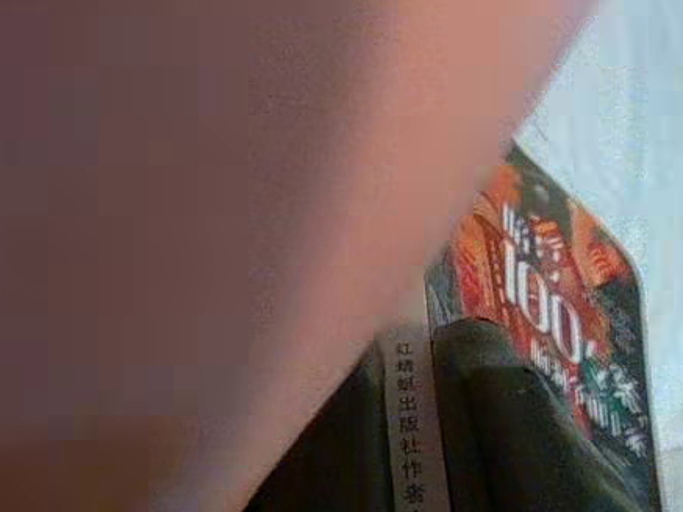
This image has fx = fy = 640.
Between the spot at pixel (599, 470) and the spot at pixel (674, 72), the one lying at greater depth is the spot at pixel (674, 72).
The spot at pixel (333, 425) lies at roughly 2.6 in from the camera.
Measured point to point, the spot at pixel (674, 72) and the spot at pixel (599, 470) are 13.0 in apart.
The distance from the camera to the spot at pixel (661, 186) is 12.0 in.
